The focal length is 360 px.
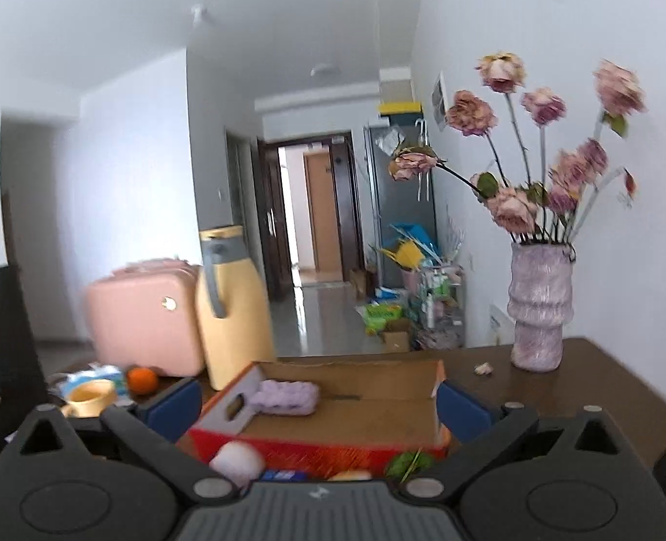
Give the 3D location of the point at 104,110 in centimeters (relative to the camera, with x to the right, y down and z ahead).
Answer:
(-221.3, -162.3, 276.9)

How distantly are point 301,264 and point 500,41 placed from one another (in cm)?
455.4

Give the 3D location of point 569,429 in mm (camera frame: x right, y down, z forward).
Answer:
(64, 41, 75)

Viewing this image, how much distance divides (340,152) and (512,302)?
4.52 meters

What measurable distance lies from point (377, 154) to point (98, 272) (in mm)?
2902

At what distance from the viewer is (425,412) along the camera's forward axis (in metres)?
0.53

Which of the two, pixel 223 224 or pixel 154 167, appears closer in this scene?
pixel 154 167

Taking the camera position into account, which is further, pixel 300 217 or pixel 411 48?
pixel 300 217

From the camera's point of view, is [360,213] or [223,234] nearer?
[223,234]

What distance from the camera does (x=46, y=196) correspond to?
9.745 feet

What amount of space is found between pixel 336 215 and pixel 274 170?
1.07 m

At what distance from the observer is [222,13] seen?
7.128ft

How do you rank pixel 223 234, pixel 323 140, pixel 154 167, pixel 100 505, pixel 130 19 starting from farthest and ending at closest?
1. pixel 323 140
2. pixel 154 167
3. pixel 130 19
4. pixel 223 234
5. pixel 100 505

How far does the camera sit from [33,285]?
317.1 centimetres

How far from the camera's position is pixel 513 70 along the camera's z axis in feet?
1.40

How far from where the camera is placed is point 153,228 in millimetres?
2894

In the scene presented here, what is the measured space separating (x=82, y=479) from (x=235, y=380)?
0.54 meters

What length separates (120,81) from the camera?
271.0 centimetres

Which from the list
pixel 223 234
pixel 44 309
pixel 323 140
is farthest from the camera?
pixel 323 140

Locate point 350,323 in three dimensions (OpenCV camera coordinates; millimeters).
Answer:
(175, 510, 3462)

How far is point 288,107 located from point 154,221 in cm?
263.5

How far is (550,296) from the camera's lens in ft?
1.84

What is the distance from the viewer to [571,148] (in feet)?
2.35
